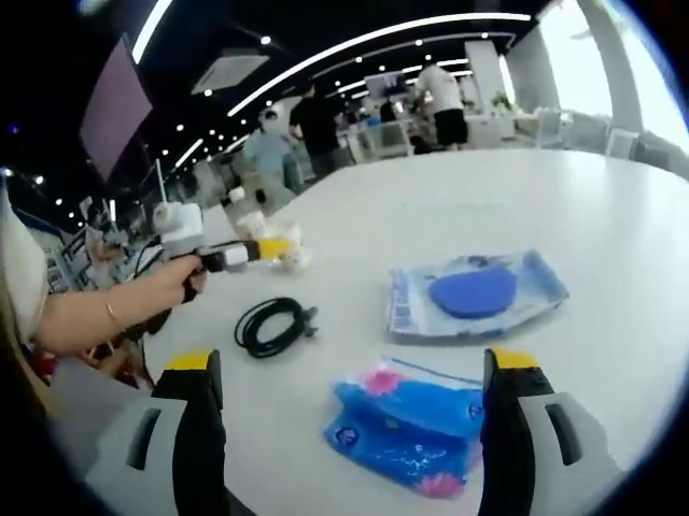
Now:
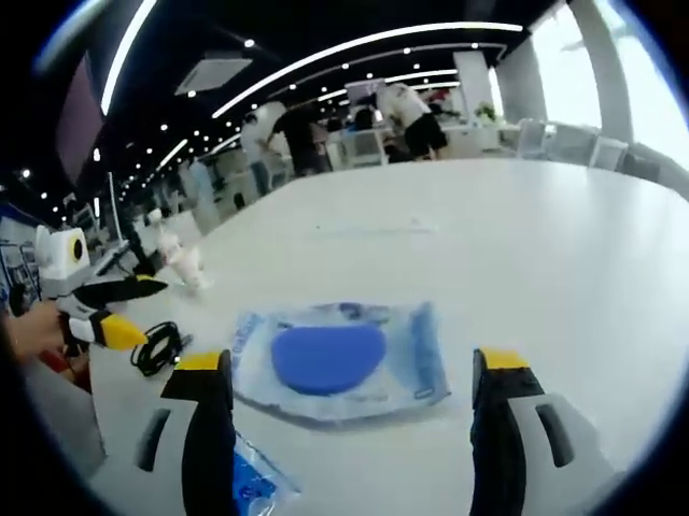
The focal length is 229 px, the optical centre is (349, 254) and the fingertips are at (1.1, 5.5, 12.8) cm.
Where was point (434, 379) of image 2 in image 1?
[558, 289]
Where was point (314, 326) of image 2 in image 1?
[456, 274]
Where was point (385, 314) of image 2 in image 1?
[506, 259]
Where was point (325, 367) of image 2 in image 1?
[485, 296]
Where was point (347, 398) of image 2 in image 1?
[509, 312]
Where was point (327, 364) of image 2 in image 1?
[486, 294]
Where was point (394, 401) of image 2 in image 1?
[540, 305]
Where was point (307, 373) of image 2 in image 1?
[475, 303]
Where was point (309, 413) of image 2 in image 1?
[494, 327]
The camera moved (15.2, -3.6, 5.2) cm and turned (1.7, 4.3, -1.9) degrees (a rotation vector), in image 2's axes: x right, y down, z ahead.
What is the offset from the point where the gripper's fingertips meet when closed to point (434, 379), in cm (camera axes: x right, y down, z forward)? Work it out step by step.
Same point in image 1: (558, 289)
Lens distortion: too large to triangulate
Depth by eye ≈ 12.9 cm
Right of the camera ≈ 5.8 cm
Down from the camera ≈ 8.4 cm
Offset = (right, down, depth) - fingertips = (5.8, 8.4, 12.9) - (1.1, 5.5, 12.8) = (4.7, 2.9, 0.1) cm
Between the fingers? no
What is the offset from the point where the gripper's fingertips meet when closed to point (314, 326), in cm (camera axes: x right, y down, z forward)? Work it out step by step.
Same point in image 1: (456, 274)
Lens distortion: too large to triangulate
Depth by eye ≈ 22.5 cm
Right of the camera ≈ -3.5 cm
Down from the camera ≈ 7.4 cm
Offset = (right, down, depth) - fingertips = (-3.5, 7.4, 22.5) - (1.1, 5.5, 12.8) = (-4.6, 1.9, 9.7) cm
Between the fingers? no
